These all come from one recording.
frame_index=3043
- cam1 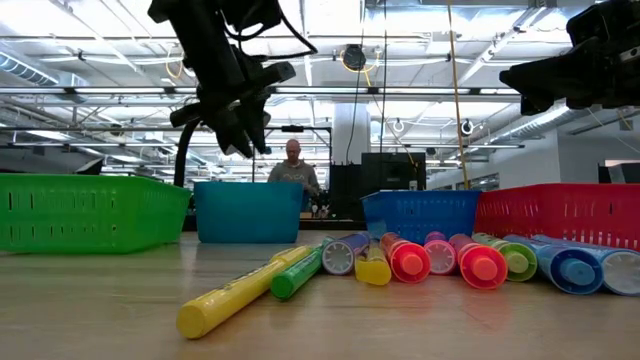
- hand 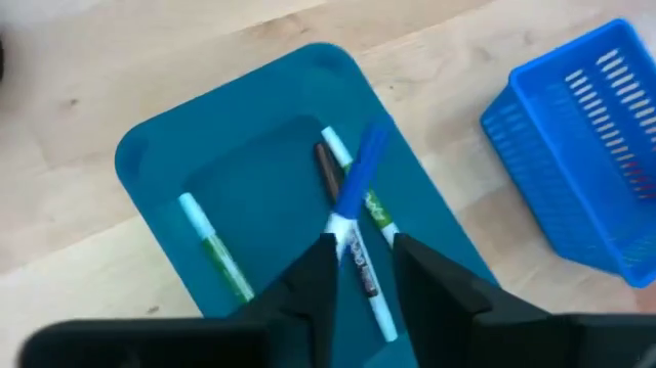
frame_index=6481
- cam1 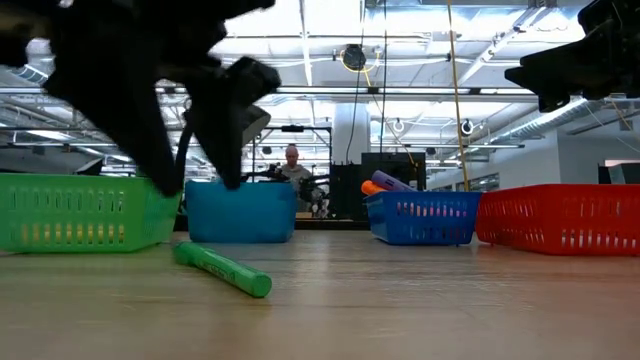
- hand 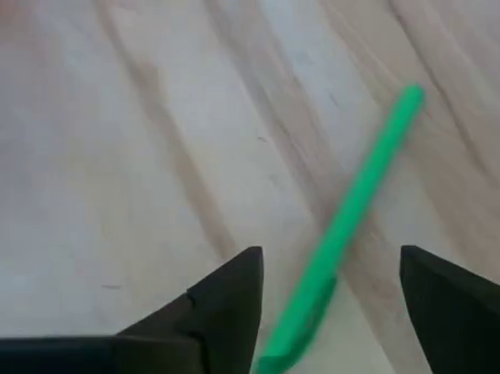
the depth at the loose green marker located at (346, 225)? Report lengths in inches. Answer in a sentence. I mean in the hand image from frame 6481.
The camera is 6.0 inches from the loose green marker located at (346, 225).
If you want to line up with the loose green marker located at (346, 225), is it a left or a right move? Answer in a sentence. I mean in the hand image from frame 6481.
I'm going with right.
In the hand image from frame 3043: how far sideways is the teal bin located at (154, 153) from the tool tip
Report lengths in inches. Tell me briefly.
Probably 3.7 inches left.
